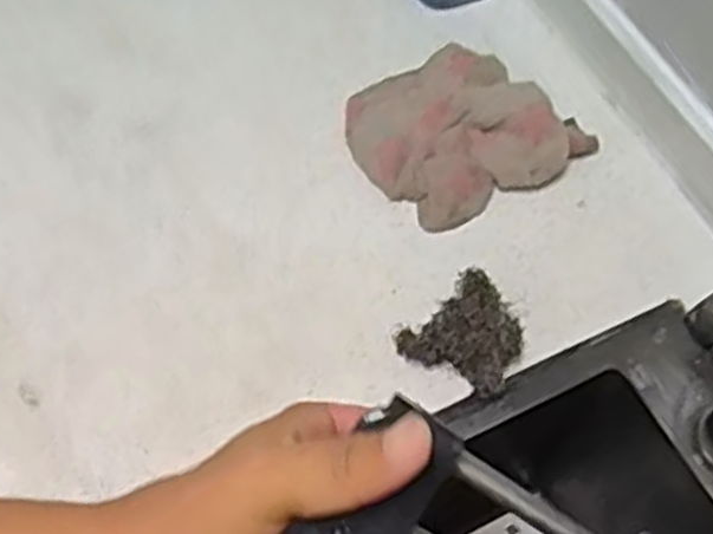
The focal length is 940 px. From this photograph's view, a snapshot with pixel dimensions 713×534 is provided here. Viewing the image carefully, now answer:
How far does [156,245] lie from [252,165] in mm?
95

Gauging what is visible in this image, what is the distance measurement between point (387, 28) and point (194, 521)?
1.803 feet

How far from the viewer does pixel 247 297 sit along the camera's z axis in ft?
2.02

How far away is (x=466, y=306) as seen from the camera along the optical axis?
61.0 cm

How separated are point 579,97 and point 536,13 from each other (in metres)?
0.11

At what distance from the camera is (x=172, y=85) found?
708 millimetres

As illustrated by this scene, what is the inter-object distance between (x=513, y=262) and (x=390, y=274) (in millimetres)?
88

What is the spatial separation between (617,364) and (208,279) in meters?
0.28

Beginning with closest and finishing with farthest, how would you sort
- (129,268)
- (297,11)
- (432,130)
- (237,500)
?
1. (237,500)
2. (129,268)
3. (432,130)
4. (297,11)

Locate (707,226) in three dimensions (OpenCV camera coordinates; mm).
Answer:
(261, -30, 693)

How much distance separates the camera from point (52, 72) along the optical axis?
703 millimetres

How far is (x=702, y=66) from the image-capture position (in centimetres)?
72.2

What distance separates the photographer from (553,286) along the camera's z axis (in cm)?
64.8

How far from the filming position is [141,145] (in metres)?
0.67

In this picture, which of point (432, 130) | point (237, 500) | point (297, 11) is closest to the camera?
point (237, 500)

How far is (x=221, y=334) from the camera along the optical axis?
0.61 m

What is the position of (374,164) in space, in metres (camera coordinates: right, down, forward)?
(0.013, -0.074, 0.676)

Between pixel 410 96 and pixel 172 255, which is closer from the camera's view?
pixel 172 255

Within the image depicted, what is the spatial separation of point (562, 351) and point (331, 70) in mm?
280

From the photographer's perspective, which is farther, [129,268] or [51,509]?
[129,268]

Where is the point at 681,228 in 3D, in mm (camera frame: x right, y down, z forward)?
(239, -28, 686)

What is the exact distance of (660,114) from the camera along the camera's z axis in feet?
2.45

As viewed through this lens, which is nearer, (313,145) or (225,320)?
(225,320)
